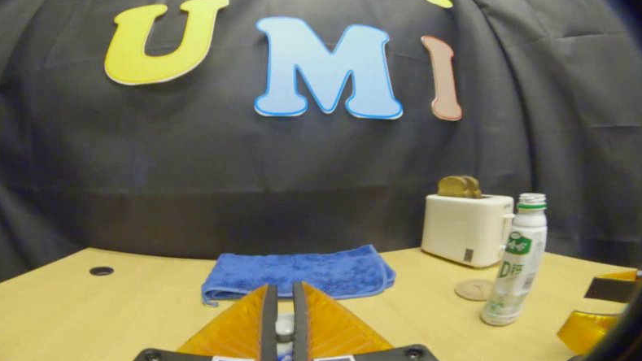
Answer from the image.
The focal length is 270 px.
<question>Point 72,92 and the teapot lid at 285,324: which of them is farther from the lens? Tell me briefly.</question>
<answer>Probably point 72,92.</answer>
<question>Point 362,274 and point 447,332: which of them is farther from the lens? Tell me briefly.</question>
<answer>Probably point 362,274.</answer>
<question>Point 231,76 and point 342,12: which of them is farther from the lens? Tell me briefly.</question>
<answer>Probably point 342,12.</answer>
